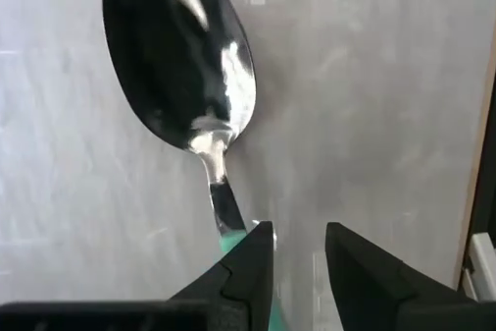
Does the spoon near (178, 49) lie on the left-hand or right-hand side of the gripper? left
